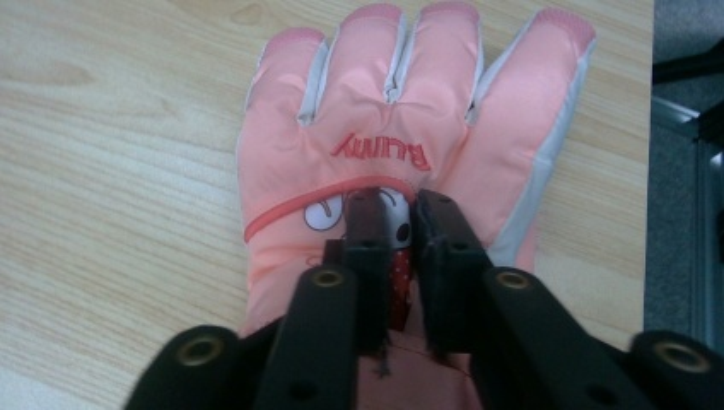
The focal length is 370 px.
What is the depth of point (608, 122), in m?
0.165
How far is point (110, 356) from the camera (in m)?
0.107
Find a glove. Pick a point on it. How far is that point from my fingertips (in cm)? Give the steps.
Where the fingertips would meet: at (390, 226), depth: about 11.2 cm
Glove: at (381, 111), depth: about 12.0 cm
Forward = object depth - fingertip depth = 12.0 - 11.2 = 0.8 cm
Right of the fingertips: about -0.2 cm
Down from the fingertips: about -3.6 cm
Total distance = sqrt(forward^2 + right^2 + down^2) = sqrt(0.8^2 + (-0.2)^2 + (-3.6)^2) = 3.7 cm
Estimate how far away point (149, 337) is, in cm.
11.0
